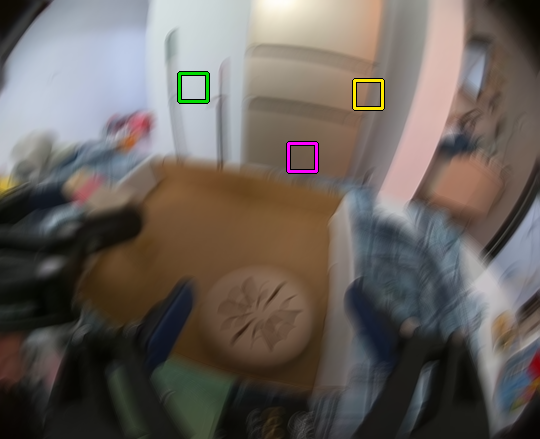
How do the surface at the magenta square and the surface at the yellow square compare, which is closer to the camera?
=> surface at the yellow square
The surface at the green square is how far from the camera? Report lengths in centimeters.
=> 116.8
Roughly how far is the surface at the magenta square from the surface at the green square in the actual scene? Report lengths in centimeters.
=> 99.3
